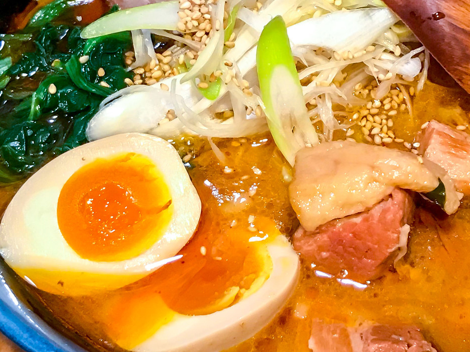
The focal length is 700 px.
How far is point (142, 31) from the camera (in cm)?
22.6
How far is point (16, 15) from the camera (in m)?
0.24
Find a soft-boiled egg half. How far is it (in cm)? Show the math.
Pixel: (207, 291)
Endpoints: (115, 341), (290, 247)
Size in the image = √((290 - 115)² + (341 - 247)²) = 199 px
Actual size ≈ 5.4 cm
Depth = focal length × actual size / size in the image = 700 × 5.4 / 199 = 19.0 cm
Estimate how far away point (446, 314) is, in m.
0.19
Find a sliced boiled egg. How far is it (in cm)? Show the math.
Pixel: (101, 215)
Endpoints: (3, 257), (189, 177)
Size in the image = √((189 - 3)² + (257 - 177)²) = 202 px
Actual size ≈ 5.5 cm
Depth = focal length × actual size / size in the image = 700 × 5.5 / 202 = 19.1 cm
